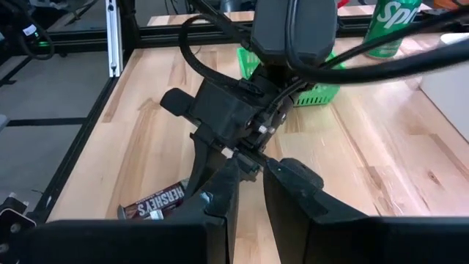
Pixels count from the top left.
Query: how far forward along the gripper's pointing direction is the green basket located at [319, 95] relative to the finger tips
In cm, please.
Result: 25.6 centimeters
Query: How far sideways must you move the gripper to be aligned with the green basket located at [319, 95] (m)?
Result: right by 0.119 meters
